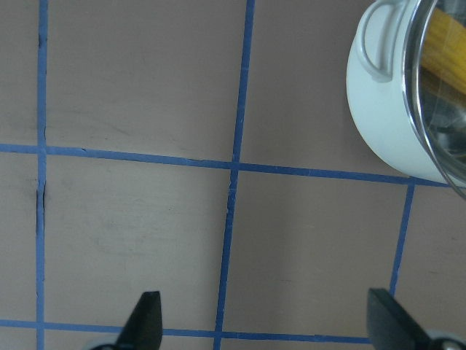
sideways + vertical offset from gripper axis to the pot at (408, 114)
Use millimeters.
Move 137 millimeters right and 96 millimeters up.

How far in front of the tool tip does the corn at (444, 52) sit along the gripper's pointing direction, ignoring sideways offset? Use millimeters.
It's 196 millimeters.

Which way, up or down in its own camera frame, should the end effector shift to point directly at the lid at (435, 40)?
Shift up, then it points at the lid at (435, 40).

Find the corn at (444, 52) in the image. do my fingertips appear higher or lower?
In the image, the fingertips appear lower than the corn at (444, 52).

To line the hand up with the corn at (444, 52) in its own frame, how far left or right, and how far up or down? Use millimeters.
To center the corn at (444, 52) on the tool axis, the gripper moves 200 millimeters right and 162 millimeters up.

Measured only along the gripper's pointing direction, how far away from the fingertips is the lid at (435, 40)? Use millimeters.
Something like 192 millimeters.

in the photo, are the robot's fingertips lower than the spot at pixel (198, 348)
No.

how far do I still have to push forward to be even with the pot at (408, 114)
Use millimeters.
138 millimeters from the fingertips.

